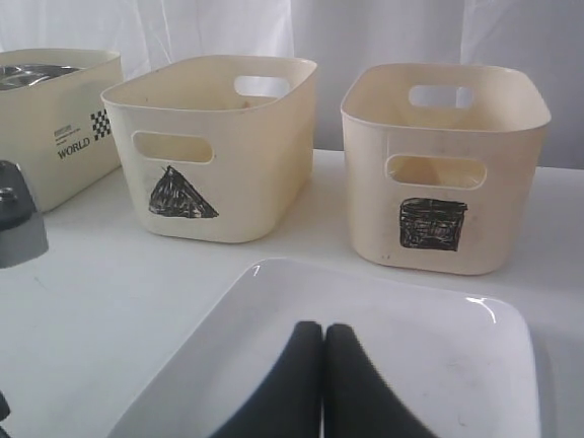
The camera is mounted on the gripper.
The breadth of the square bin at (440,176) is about 0.151 metres.
